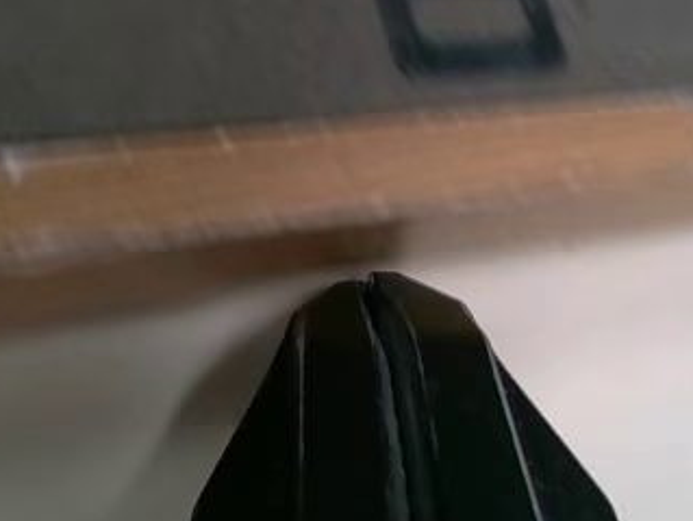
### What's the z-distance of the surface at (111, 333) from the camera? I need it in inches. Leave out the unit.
3.7

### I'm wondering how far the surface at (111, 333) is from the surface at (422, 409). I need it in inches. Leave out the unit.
1.6

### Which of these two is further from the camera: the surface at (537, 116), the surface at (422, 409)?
surface at (537, 116)

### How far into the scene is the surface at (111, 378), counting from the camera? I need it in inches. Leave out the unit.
3.7

